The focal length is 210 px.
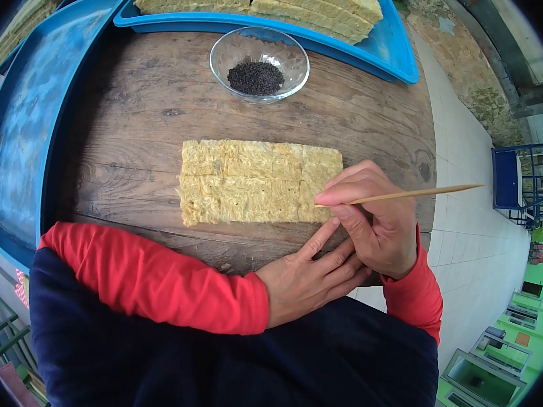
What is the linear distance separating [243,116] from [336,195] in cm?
12.4

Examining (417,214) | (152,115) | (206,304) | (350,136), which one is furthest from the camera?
(417,214)

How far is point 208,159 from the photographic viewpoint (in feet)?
0.552

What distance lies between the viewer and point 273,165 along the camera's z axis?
18.2 centimetres

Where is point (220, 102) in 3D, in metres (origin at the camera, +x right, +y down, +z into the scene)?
(-0.052, -0.104, 0.192)

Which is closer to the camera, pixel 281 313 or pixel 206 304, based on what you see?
pixel 206 304

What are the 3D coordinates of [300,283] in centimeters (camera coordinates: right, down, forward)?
(2.7, 7.4, 18.3)

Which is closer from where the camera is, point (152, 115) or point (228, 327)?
point (228, 327)

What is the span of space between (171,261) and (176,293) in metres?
0.029

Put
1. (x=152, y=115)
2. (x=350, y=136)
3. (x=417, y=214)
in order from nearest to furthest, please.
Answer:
(x=152, y=115) < (x=350, y=136) < (x=417, y=214)

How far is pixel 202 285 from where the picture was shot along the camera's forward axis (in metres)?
0.157

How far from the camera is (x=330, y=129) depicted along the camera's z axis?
0.216m

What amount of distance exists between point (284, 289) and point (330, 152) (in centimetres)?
13.7

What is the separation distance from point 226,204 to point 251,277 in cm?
7.0

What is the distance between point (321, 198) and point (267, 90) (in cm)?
12.7

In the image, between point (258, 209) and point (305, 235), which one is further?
point (305, 235)

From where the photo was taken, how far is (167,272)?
148mm

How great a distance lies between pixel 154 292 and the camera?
0.135m

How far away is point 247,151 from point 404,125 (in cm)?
23.4

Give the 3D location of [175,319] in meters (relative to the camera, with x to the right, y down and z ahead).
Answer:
(-0.081, 0.098, 0.142)

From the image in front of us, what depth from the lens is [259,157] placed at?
179 millimetres

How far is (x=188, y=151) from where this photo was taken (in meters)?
0.165

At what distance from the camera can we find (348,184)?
0.137 metres
